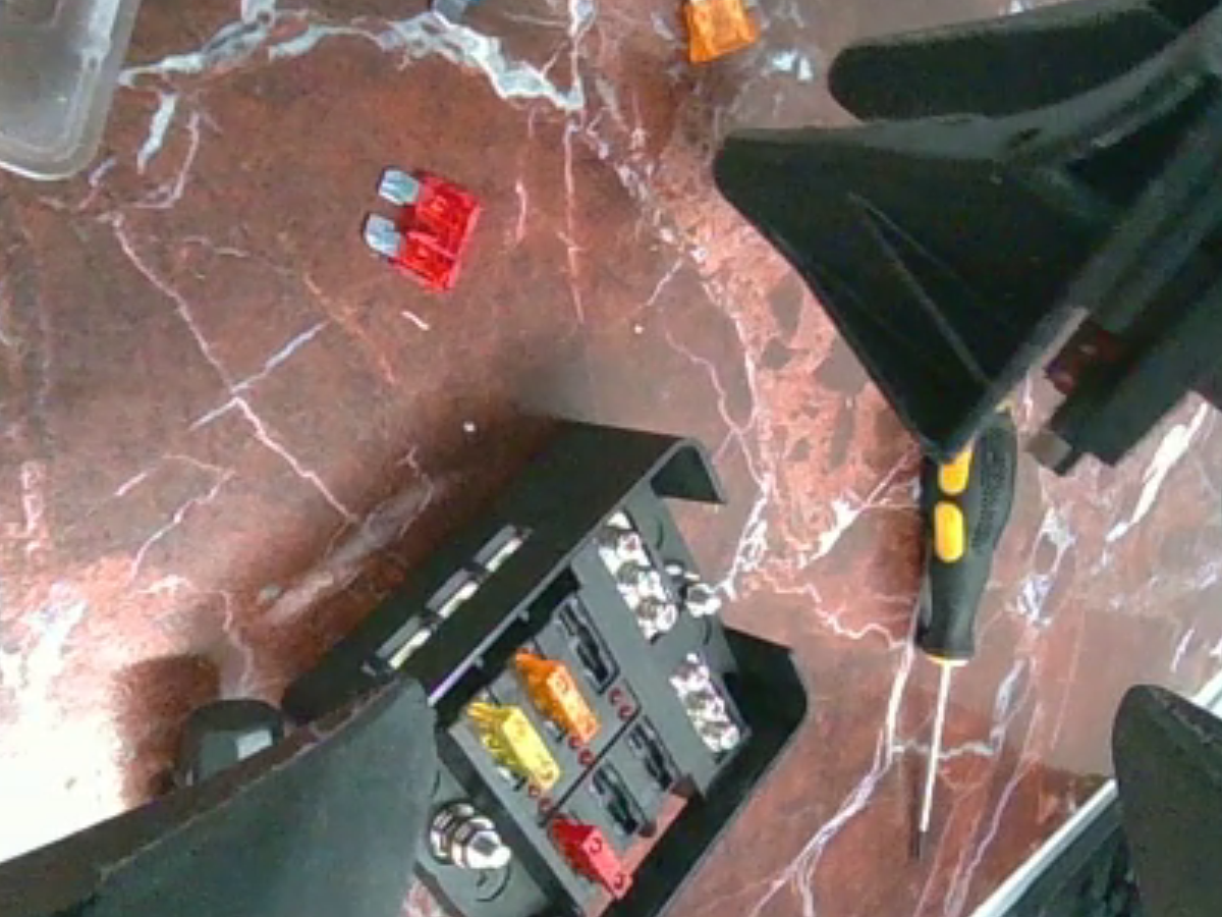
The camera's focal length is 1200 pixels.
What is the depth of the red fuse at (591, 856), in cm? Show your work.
Real span ≈ 1.9 cm
Endpoints: (562, 817), (619, 893)
Span in the image = √((619 − 562)² + (893 − 817)²) = 95 px
Distance from the camera = focal length × real span ÷ span in the image = 1200 × 1.9 ÷ 95 = 24.0 cm
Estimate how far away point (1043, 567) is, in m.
0.443
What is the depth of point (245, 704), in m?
0.195
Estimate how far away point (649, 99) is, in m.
0.252
